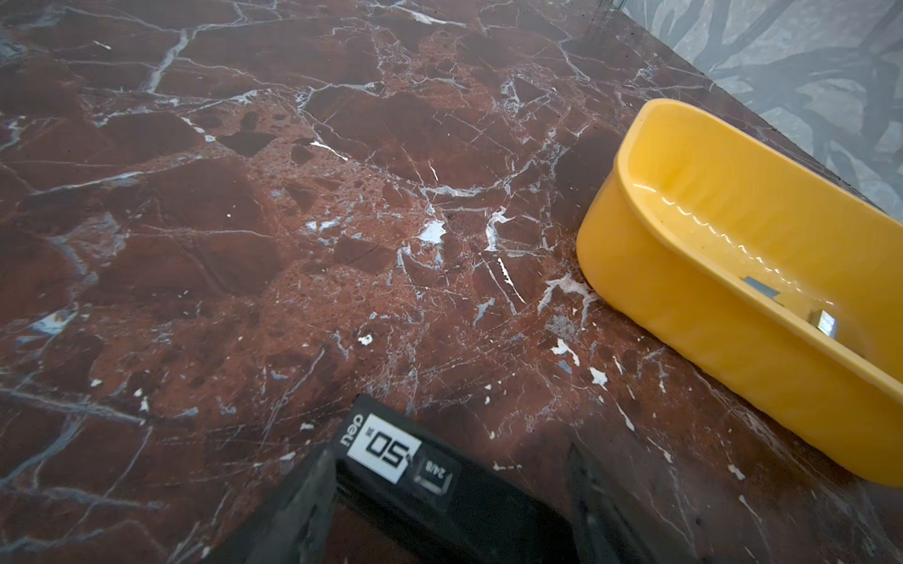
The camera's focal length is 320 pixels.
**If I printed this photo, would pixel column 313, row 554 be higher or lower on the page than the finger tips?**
Lower

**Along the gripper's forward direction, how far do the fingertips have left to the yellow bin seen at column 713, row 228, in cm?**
Around 18.9 cm

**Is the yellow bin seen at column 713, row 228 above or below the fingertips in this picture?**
Above

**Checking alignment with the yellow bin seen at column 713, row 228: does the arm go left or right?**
Right

